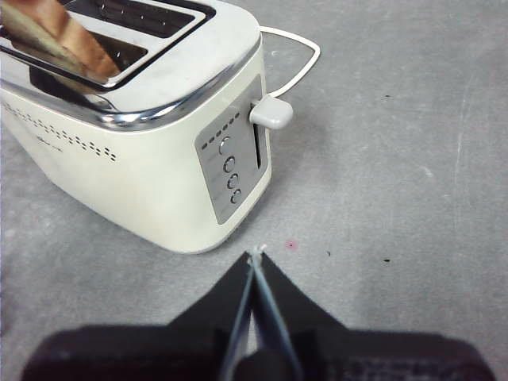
If we want the toaster at (x=136, y=158) and the button at (x=272, y=113) less likely to touch, which way should the toaster at (x=136, y=158) be nudged sideways in the picture, right or left?
left

To slip past the toaster at (x=136, y=158) without contact, should the gripper travel along the right or left part of the frame?
right

